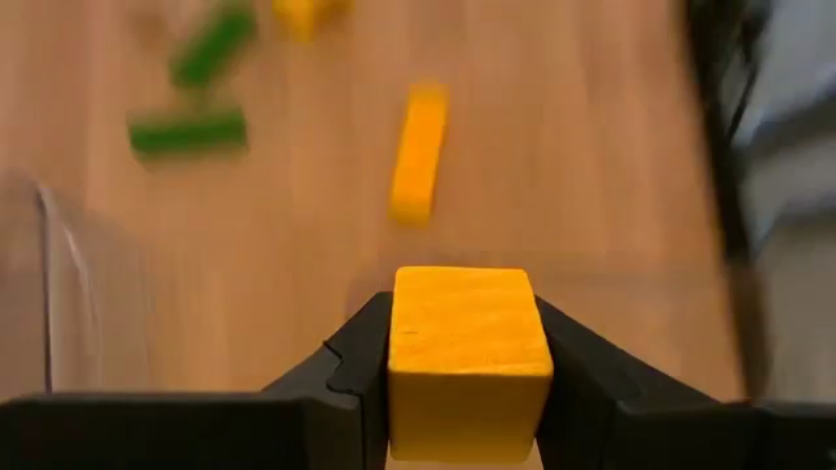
Measured side to side, is the yellow block near column 410, row 203 larger than 0.05 m?
Answer: no
how far the yellow block near column 410, row 203 from the green block near column 210, row 50
In meters, please.
Answer: 0.205 m
Estimate how far from the lens the yellow block near column 410, row 203 is. In meters, please.
Answer: 0.326 m
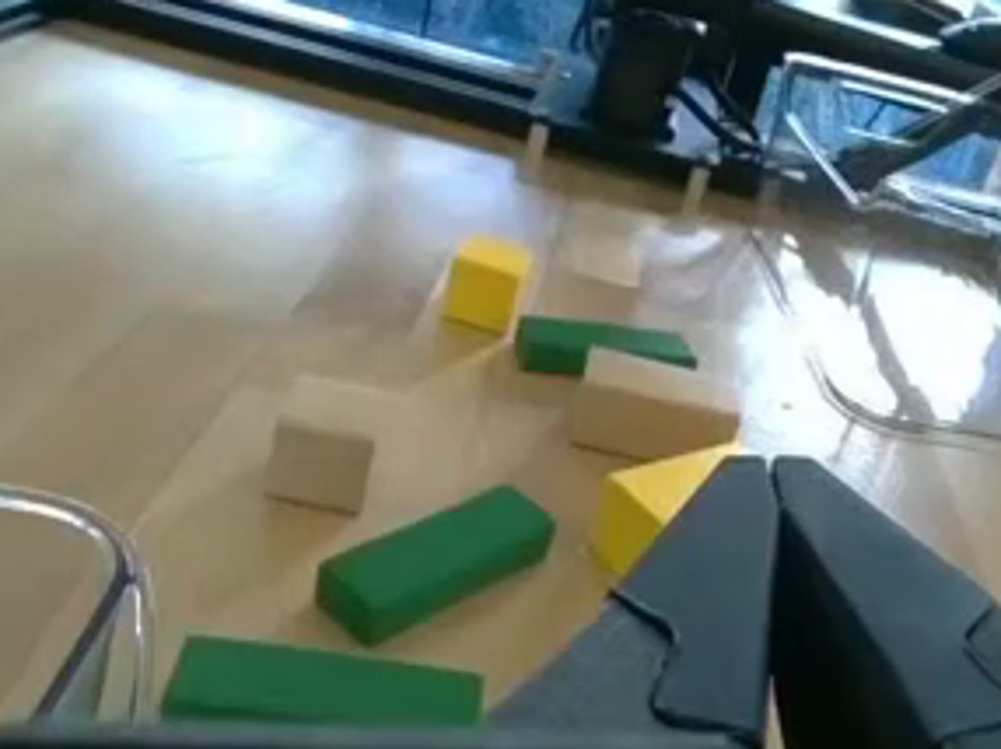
Measured side to side, is the green block near column 425, row 565 larger than 0.01 m?
Answer: yes
how far the yellow block near column 488, row 281 from the green block near column 425, row 565
In meters, please.
Answer: 0.175 m
Estimate how far from the lens the plain tan block near column 649, row 411 is. In meters, please.
Answer: 0.437 m
